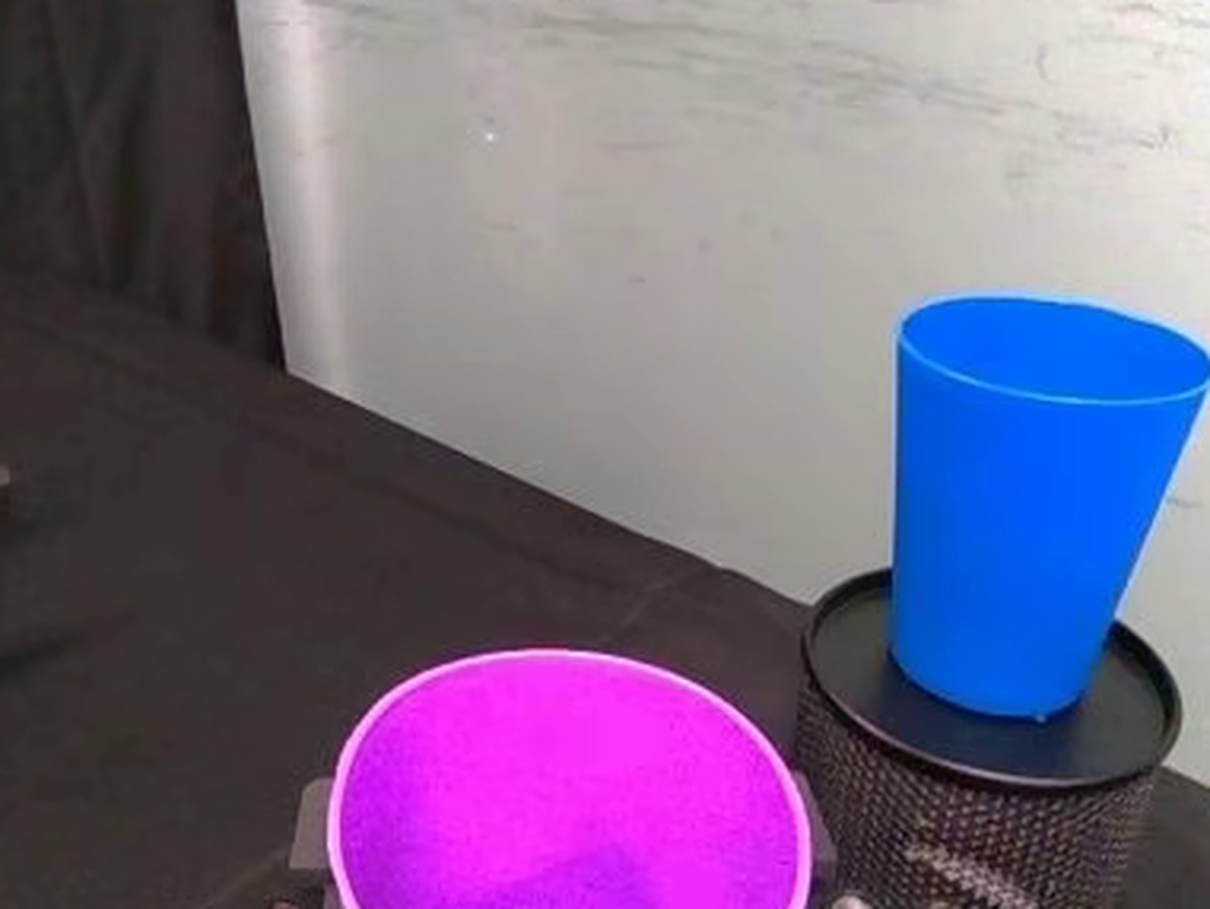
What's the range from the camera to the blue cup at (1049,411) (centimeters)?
24.0 cm
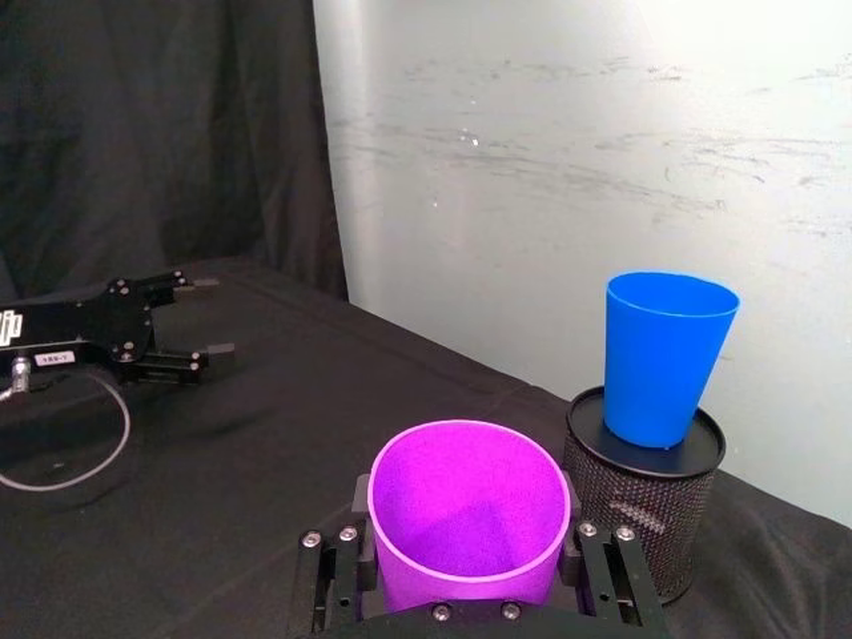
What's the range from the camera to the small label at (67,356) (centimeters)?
34.6 cm
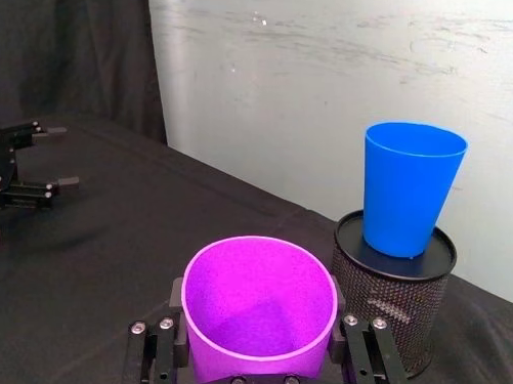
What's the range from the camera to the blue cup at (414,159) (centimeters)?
24.0 cm
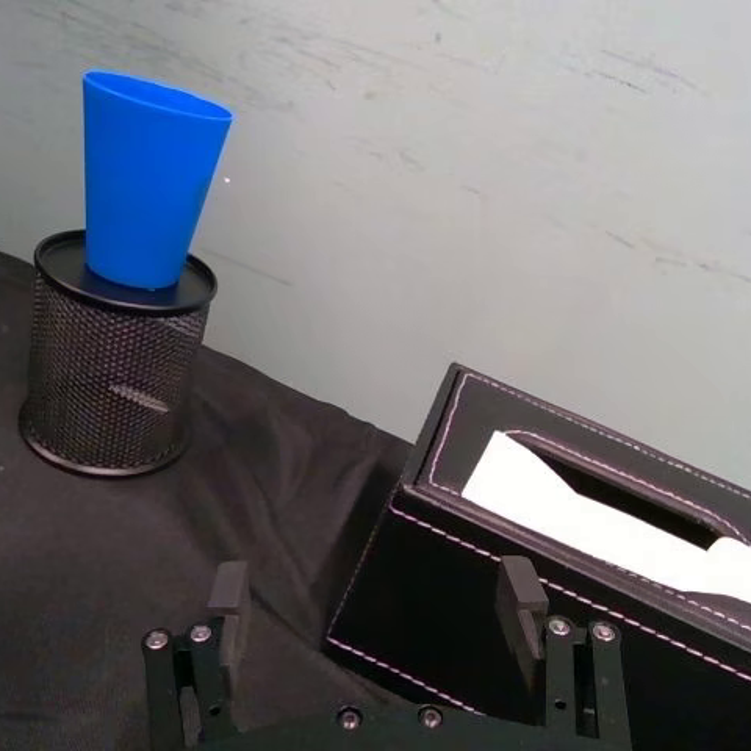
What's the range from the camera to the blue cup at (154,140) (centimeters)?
24.3 cm
